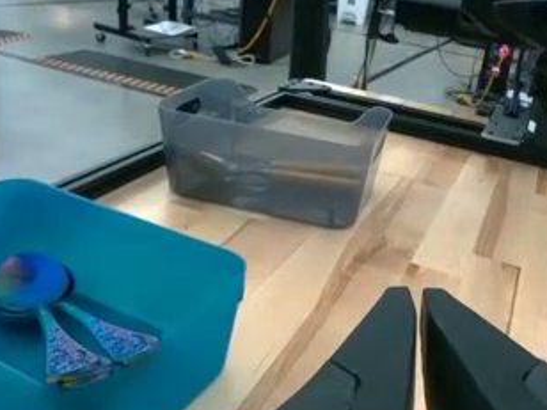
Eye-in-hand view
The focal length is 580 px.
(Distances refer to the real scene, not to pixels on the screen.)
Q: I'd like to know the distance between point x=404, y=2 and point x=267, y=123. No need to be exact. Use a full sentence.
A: From point x=404, y=2 to point x=267, y=123 it is 60 centimetres.
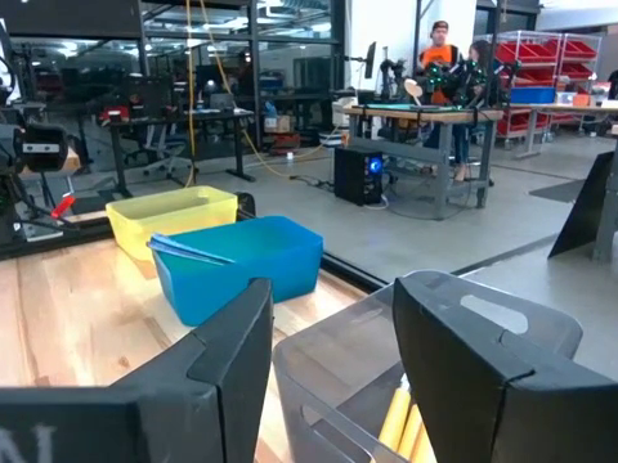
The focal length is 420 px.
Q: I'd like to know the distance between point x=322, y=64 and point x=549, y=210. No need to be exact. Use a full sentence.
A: From point x=322, y=64 to point x=549, y=210 it is 310 centimetres.
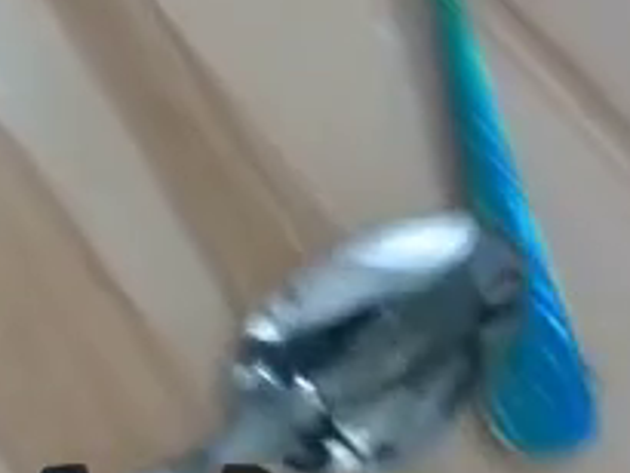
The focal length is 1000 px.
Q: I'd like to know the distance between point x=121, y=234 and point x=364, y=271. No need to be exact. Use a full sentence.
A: From point x=121, y=234 to point x=364, y=271 it is 5 centimetres.
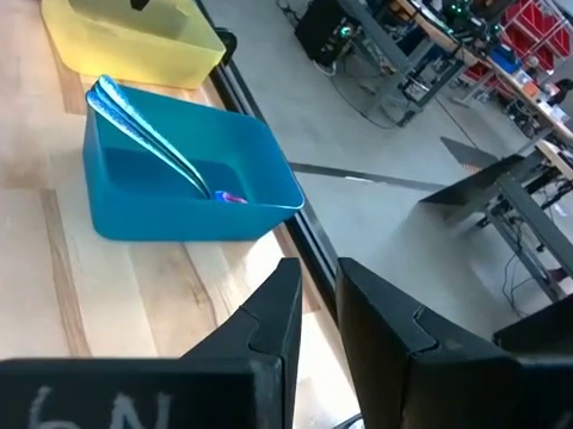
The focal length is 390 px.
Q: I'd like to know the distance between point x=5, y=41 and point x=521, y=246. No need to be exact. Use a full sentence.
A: From point x=5, y=41 to point x=521, y=246 it is 301 centimetres.
